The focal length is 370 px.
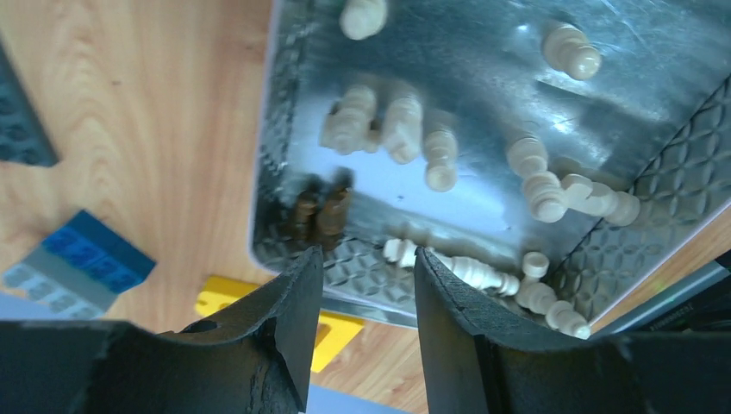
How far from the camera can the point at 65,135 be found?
22.1 centimetres

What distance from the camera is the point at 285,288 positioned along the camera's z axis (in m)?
0.099

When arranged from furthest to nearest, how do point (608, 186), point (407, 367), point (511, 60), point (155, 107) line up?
point (407, 367) > point (155, 107) > point (608, 186) > point (511, 60)

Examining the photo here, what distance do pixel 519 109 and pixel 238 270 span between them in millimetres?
226

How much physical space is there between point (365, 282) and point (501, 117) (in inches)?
4.55

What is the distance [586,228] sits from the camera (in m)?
0.208

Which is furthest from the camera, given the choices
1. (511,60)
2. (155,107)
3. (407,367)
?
(407,367)

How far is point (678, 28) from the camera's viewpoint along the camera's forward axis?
5.67 inches

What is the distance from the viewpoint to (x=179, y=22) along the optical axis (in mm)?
173

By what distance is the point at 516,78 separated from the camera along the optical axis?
0.163 meters

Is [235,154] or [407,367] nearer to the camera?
[235,154]

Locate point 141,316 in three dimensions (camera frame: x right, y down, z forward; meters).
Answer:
(-0.215, 0.099, 0.345)

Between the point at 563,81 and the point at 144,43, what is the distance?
0.651 feet

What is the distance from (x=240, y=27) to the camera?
0.172 m

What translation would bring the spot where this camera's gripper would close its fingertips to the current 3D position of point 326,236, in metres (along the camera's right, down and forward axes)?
(-0.025, -0.003, 0.062)

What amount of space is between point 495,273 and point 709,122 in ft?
0.411

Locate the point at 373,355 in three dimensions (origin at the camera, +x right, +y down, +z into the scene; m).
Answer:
(0.001, 0.135, 0.347)

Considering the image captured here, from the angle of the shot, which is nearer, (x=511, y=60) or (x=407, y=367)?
(x=511, y=60)

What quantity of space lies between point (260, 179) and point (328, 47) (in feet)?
0.220

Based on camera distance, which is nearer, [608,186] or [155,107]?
[608,186]

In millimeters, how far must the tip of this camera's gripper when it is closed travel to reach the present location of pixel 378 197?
71

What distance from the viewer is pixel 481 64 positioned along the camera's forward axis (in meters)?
0.161

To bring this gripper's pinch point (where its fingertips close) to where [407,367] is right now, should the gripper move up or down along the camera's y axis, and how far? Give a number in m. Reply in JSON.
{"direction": "down", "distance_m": 0.133}

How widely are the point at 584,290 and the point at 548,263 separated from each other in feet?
0.083

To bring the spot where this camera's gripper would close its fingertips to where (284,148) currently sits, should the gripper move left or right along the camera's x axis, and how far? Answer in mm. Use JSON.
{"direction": "left", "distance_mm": 44}

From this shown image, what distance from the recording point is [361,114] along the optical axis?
0.165 meters

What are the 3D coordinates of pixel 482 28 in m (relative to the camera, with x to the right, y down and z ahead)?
(0.045, -0.075, 0.152)
